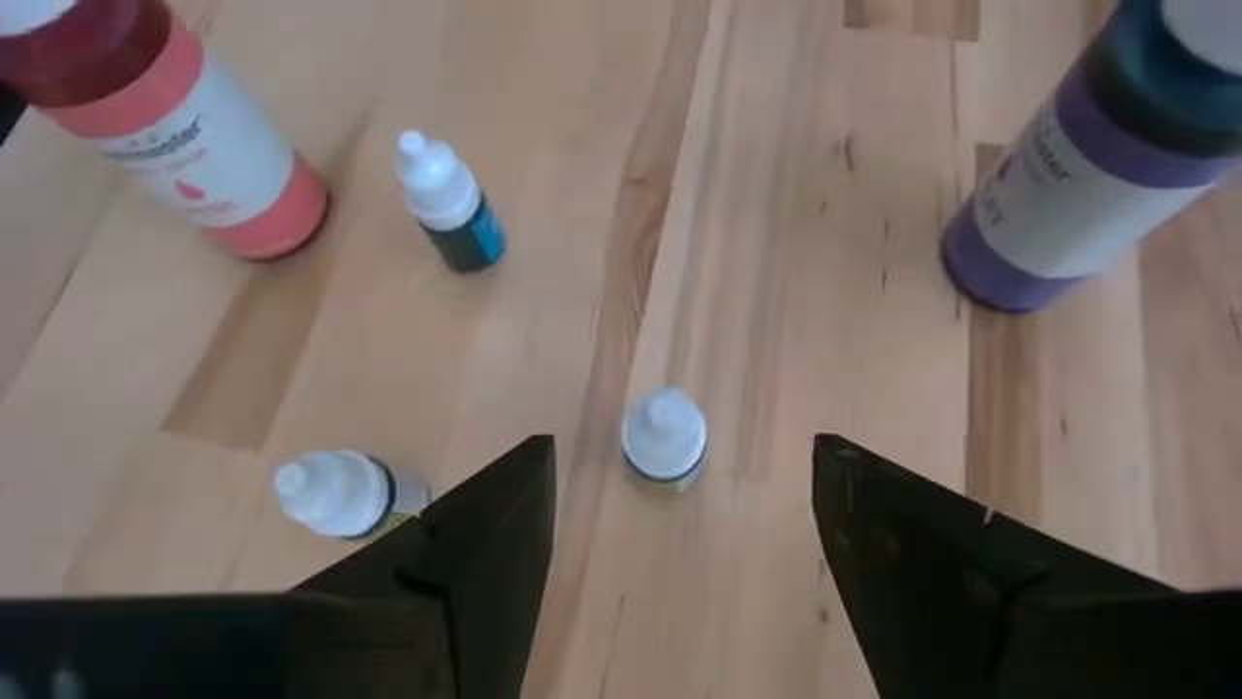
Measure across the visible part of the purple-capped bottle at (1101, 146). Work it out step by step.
Actual size ≈ 3.2 cm
Edges: (1047, 103), (1180, 208)
Size in pixels = √((1180 − 1047)² + (208 − 103)²) = 169 px
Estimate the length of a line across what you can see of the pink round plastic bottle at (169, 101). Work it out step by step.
Actual size ≈ 3.3 cm
Edges: (121, 166), (207, 51)
Size in pixels = √((207 − 121)² + (166 − 51)²) = 144 px
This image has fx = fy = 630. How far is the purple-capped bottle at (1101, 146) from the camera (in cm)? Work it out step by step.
Distance = focal length × actual size / size in pixels = 630 × 3.2 / 169 = 11.9 cm
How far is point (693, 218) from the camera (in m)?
0.185
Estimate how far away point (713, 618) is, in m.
0.148
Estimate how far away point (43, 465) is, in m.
0.170
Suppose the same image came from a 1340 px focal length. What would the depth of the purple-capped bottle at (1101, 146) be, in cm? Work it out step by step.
Distance = focal length × actual size / size in pixels = 1340 × 3.2 / 169 = 25.4 cm
